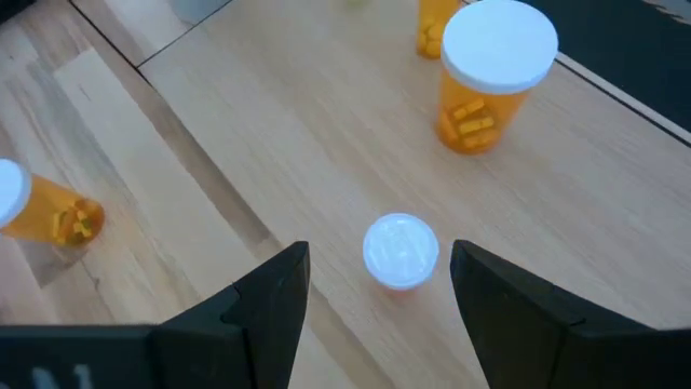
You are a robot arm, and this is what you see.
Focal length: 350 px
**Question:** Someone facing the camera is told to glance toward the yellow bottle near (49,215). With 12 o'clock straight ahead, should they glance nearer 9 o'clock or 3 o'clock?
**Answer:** 3 o'clock

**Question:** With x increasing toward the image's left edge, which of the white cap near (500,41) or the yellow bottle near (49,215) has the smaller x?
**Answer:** the white cap

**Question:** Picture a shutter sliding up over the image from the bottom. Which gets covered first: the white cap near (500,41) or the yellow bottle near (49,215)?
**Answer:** the yellow bottle

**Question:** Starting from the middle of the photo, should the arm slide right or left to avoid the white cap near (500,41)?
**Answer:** left

